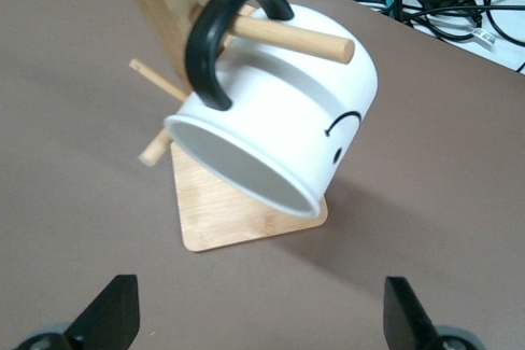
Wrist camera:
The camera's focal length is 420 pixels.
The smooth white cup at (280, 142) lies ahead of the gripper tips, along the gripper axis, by 1.2 inches.
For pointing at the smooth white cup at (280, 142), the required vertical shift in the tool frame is up.
